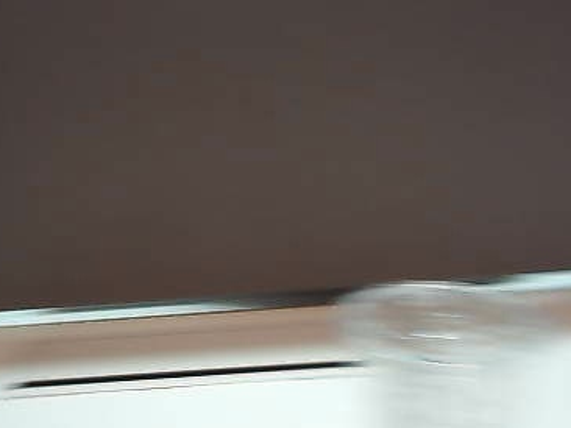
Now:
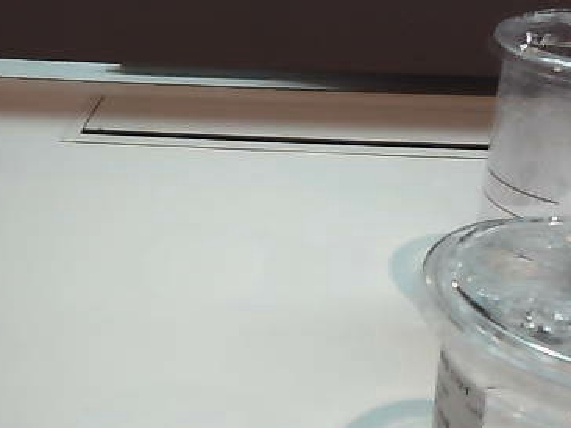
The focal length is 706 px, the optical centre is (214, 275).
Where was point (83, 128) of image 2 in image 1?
[8, 383]
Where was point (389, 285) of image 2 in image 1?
out of view
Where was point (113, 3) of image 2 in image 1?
[32, 260]
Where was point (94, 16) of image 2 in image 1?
[16, 272]
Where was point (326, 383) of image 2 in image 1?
out of view
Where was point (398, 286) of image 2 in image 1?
out of view
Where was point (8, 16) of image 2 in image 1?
out of view
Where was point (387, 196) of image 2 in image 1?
[296, 426]
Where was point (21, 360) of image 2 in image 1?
out of view
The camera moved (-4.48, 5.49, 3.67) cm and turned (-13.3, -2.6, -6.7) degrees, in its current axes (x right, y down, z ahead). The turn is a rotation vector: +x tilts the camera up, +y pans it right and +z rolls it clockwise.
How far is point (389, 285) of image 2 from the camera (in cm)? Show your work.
Same point in image 1: out of view, so can't triangulate
Depth by eye ≈ 41.7 cm
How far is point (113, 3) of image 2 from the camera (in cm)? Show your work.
Same point in image 1: (32, 260)
Lens distortion: small
Without the rotation = (32, 260) rotated by (13.3, 2.6, 6.7) degrees = (73, 73)
Parallax in y = 73 - 3 = 70 px
Pixels from centre = 73 - 275 = -202 px
Depth = (focal length * move down - pixels from centre * move ahead) / parallax = (706 * 5.49 - (-202) * 3.67) / 70 = (3875.94 - (-741.34)) / 70 = 4617.28 / 70 = 66.0 cm
